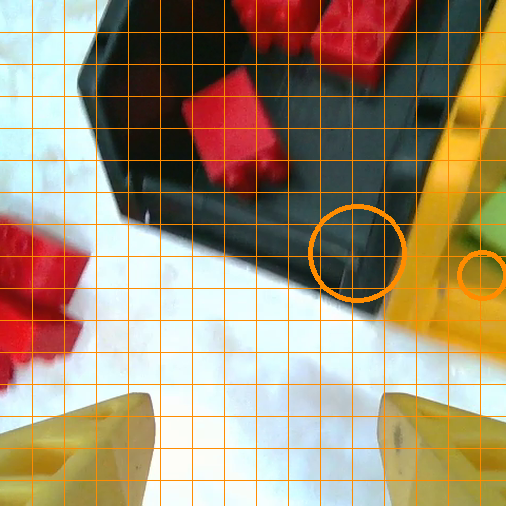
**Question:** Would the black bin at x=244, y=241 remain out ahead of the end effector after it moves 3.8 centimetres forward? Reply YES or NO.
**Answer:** YES

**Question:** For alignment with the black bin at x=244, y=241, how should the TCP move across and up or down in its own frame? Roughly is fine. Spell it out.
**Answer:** Left by one centimetre, then up by one centimetre

